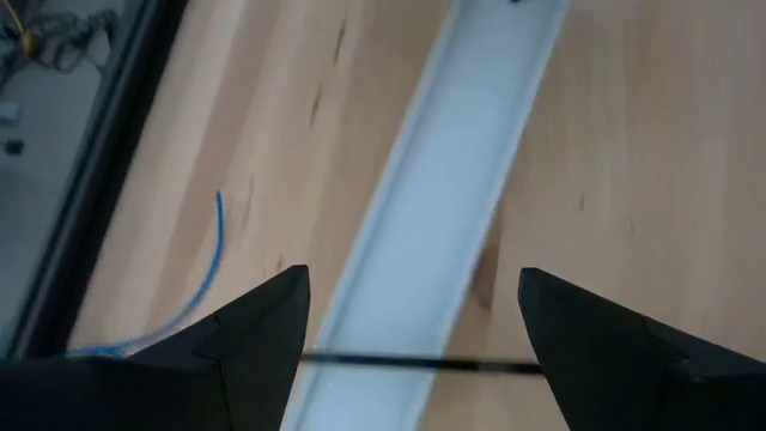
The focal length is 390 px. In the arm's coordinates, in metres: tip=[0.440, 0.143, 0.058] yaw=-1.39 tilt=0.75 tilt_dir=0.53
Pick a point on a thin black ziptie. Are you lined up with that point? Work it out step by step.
Thin black ziptie: at (419, 362)
Where the gripper would land if lowered vertically: (454, 310)
Gap right in the picture ≈ -0.016 m
Gap up in the picture ≈ -0.020 m
Picture right, in the arm's axes = (cos(yaw), sin(yaw)) = (cos(-1.39), sin(-1.39)) = (0.180, -0.984)
Picture up, in the arm's axes = (-sin(yaw), cos(yaw)) = (0.984, 0.180)
Move = gap right * picture right + gap up * picture up = -0.016 * (0.180, -0.984) + (-0.020) * (0.984, 0.180) = (-0.023, 0.012) m
Goal = tip + move = (0.440, 0.143) + (-0.023, 0.012) = (0.417, 0.155) m
Length of the move = sqrt((-0.023)^2 + 0.012^2) = 0.026 m
Lined up (within 0.02 m)? 0.026 >= 0.02, so no
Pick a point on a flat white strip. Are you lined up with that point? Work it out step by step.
Flat white strip: at (444, 205)
Where the gripper would land if lowered vertically: (454, 310)
Gap right in the picture ≈ -0.002 m
Gap up in the picture ≈ 0.047 m
Picture right, in the arm's axes = (cos(yaw), sin(yaw)) = (cos(-1.39), sin(-1.39)) = (0.180, -0.984)
Picture up, in the arm's axes = (-sin(yaw), cos(yaw)) = (0.984, 0.180)
Move = gap right * picture right + gap up * picture up = -0.002 * (0.180, -0.984) + 0.047 * (0.984, 0.180) = (0.046, 0.010) m
Goal = tip + move = (0.440, 0.143) + (0.046, 0.010) = (0.486, 0.153) m
Length of the move = sqrt(0.046^2 + 0.010^2) = 0.047 m
Lined up (within 0.02 m)? 0.047 >= 0.02, so no
